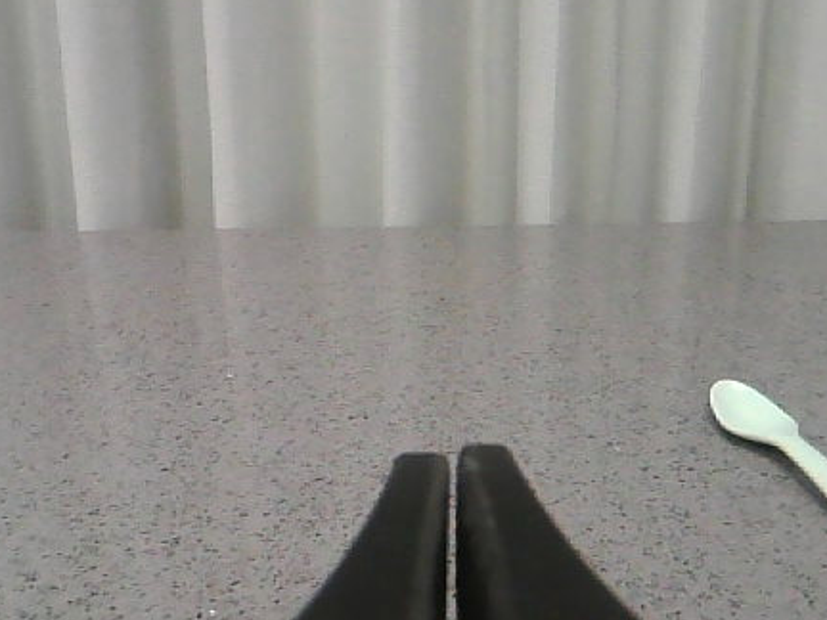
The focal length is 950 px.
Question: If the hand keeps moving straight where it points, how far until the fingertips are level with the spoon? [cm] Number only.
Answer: 28.4

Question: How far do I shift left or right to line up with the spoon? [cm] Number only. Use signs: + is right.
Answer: +14.1

